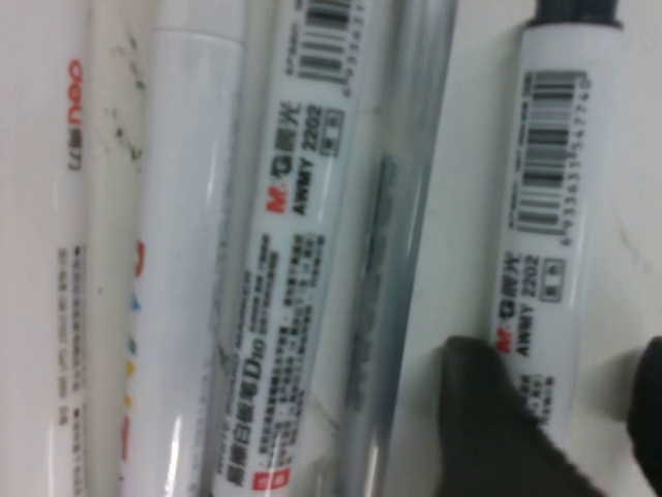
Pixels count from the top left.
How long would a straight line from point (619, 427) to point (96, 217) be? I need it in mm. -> 111 millimeters
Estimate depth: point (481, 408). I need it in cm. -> 9.2 centimeters
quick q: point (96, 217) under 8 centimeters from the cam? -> no
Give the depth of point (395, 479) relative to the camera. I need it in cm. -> 12.9 centimeters
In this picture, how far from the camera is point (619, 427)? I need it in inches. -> 4.9 inches
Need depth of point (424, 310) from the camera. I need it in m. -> 0.121 meters
